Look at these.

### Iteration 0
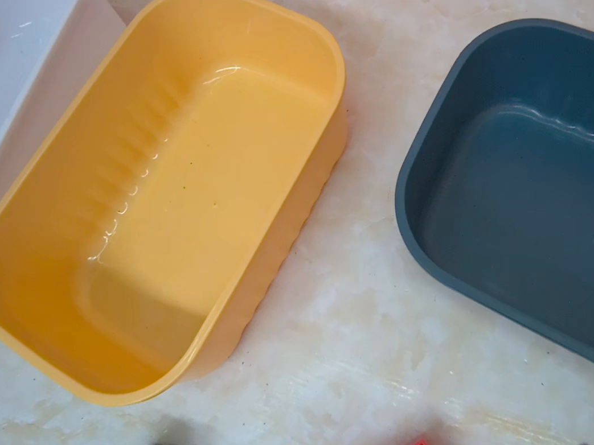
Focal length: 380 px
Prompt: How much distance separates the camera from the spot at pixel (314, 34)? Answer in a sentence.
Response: The estimated depth of the spot at pixel (314, 34) from the camera is 259 millimeters.

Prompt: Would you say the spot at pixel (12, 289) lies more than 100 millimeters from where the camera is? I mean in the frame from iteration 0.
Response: yes

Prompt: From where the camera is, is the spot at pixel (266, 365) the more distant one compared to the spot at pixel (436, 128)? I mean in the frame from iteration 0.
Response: yes


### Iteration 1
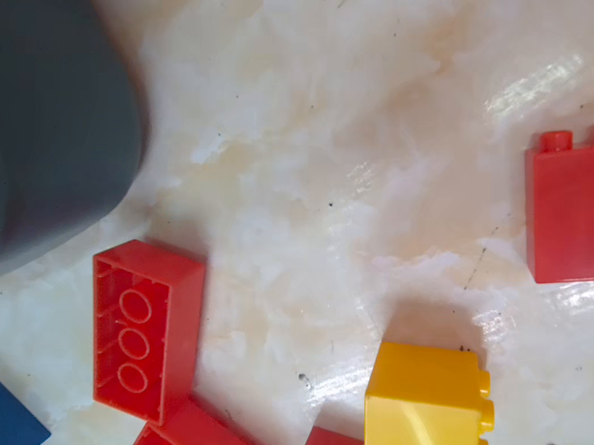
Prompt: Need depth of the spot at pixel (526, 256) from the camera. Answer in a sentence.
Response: The camera's distance to the spot at pixel (526, 256) comes out to 120 millimeters.

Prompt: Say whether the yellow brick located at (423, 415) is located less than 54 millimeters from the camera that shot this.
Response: no

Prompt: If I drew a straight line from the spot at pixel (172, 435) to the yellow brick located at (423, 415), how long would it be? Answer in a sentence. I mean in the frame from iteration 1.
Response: distance from the spot at pixel (172, 435) to the yellow brick located at (423, 415) is roughly 110 millimeters

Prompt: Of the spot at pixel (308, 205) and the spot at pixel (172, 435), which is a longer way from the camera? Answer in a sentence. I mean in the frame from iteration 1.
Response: Depth comparison of the spot at pixel (308, 205) and the spot at pixel (172, 435): the farther is the spot at pixel (172, 435).

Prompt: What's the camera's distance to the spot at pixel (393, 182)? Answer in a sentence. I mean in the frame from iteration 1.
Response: The z-distance from the camera to the spot at pixel (393, 182) is 132 millimeters.

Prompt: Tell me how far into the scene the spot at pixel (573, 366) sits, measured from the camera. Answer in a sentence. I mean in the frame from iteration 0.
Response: The spot at pixel (573, 366) sits 197 millimeters from the camera.

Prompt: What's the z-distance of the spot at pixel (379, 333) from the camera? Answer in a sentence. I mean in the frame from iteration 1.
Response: Looking through the camera, the spot at pixel (379, 333) is about 148 millimeters away.

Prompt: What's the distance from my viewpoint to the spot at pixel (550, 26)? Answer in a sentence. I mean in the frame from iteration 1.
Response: The z-distance from the camera to the spot at pixel (550, 26) is 104 millimeters.

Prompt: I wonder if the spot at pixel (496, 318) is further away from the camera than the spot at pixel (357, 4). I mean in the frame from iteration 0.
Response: no

